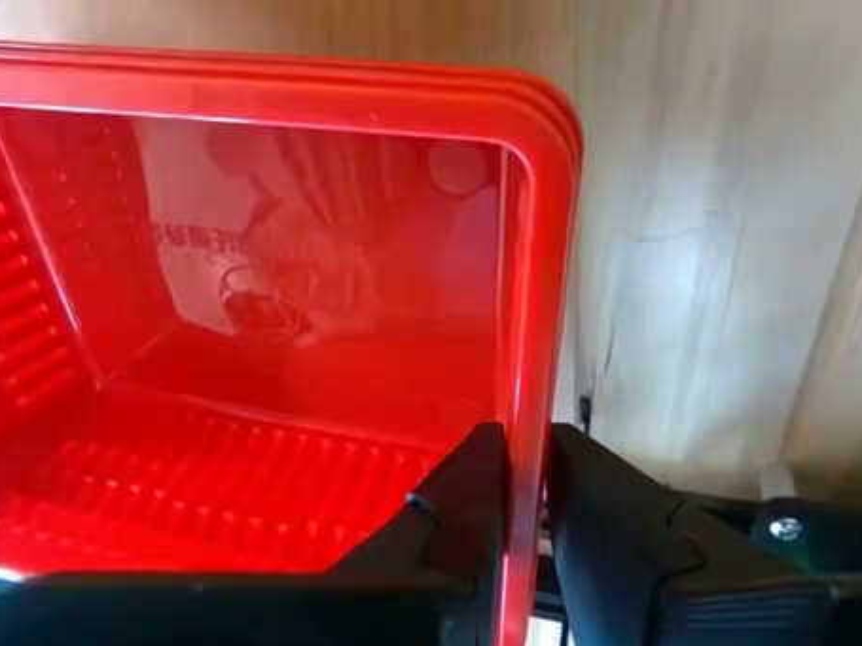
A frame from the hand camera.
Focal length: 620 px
The forward distance from the fingertips along the gripper's pointing direction to the red basket @ (232, 323) is 0.089 m.
The off-center distance of the red basket @ (232, 323) from the gripper centerline is 0.089 m to the left.
